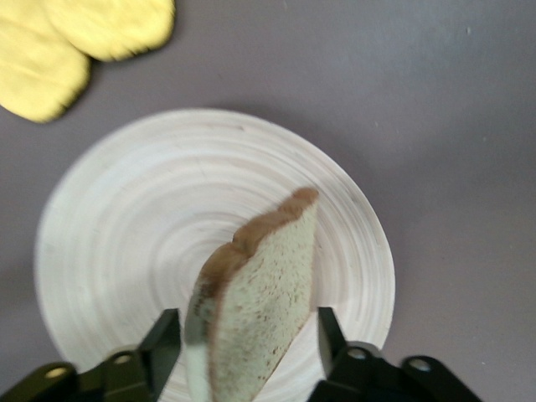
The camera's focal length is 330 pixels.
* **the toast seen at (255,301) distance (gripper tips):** 1.3 cm
